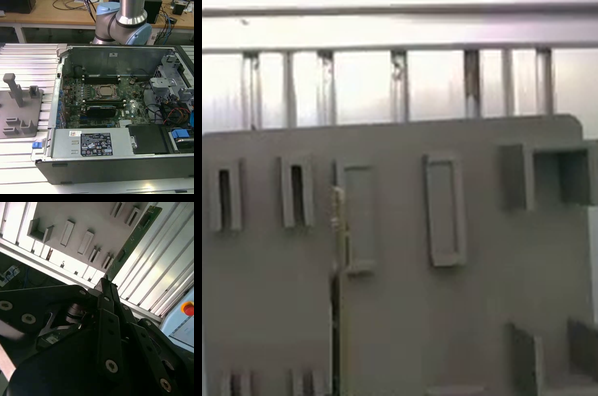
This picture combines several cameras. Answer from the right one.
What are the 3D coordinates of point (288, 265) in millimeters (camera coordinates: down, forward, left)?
(35, 403, 59)

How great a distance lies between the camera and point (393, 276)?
0.41 meters

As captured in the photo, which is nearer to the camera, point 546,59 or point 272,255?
point 272,255

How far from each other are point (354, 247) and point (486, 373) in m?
0.10

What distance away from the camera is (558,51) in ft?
1.41

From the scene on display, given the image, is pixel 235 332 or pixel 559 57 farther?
pixel 559 57

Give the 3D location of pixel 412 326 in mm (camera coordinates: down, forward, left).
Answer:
(67, 416, -5)

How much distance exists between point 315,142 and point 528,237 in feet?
0.41

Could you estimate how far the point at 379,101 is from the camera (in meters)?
0.41

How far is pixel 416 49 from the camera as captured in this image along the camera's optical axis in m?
0.42

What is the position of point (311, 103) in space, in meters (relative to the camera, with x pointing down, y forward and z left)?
(-0.050, 0.409, 0.048)

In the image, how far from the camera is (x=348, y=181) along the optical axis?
39.7cm

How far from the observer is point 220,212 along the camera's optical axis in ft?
1.23

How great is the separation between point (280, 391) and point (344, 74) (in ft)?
0.56

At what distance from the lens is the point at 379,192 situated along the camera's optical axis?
1.341 ft

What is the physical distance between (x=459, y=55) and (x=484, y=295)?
12.9 centimetres

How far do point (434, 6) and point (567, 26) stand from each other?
0.245 ft

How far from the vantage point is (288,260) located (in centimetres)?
40.3

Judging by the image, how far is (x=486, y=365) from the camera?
0.42 m

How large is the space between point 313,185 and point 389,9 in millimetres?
104
